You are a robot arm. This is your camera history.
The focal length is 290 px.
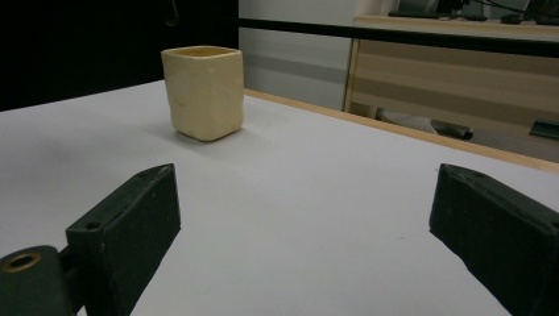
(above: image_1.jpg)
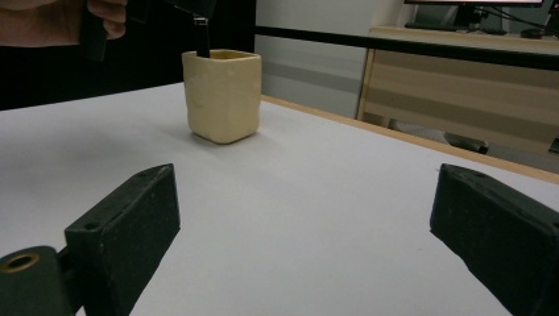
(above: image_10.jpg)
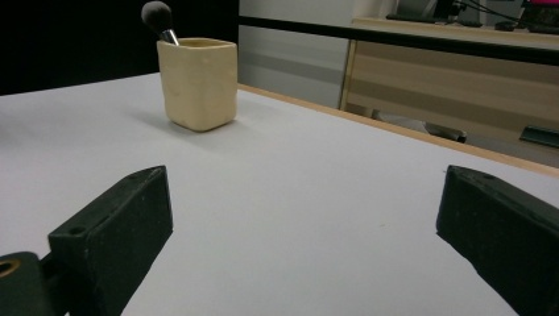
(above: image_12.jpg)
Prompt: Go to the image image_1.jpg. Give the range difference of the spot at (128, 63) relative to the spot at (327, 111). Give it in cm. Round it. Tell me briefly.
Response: 49 cm behind.

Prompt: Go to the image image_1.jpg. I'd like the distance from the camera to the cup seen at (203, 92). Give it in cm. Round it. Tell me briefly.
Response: That's 35 cm.

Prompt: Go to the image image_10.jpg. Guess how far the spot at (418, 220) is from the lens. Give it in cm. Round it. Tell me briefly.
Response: Looks like 26 cm.

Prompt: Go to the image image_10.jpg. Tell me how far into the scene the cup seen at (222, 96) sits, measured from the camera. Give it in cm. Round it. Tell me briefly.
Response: The cup seen at (222, 96) sits about 35 cm away.

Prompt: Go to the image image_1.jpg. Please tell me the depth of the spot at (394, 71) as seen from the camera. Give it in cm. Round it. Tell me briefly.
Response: Around 139 cm.

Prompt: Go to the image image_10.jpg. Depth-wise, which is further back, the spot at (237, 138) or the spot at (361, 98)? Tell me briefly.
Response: The spot at (361, 98) is deeper.

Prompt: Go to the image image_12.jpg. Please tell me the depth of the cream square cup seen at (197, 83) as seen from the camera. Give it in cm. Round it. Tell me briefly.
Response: About 35 cm.

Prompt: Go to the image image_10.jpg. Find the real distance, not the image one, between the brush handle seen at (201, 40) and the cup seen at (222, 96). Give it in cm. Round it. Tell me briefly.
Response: Close to 8 cm.

